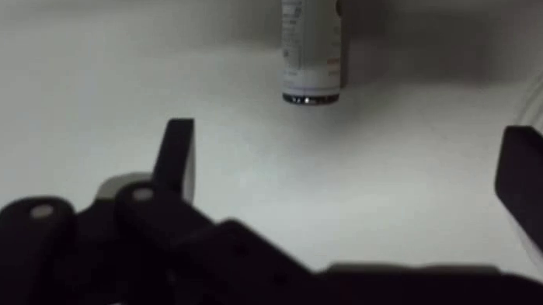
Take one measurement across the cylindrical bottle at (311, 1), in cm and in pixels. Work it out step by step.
True size: about 2.5 cm
Endpoints: (280, 1), (340, 1)
Size in the image = 340 - 280 = 60 px
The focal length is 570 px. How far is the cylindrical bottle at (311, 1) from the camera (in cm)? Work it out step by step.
Distance = focal length * true size / size in the image = 570 * 2.5 / 60 = 23.8 cm
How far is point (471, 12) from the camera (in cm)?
23.8
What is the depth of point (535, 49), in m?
0.24
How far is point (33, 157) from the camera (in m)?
0.28
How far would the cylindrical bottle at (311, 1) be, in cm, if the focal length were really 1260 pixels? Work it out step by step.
Distance = focal length * true size / size in the image = 1260 * 2.5 / 60 = 52.5 cm
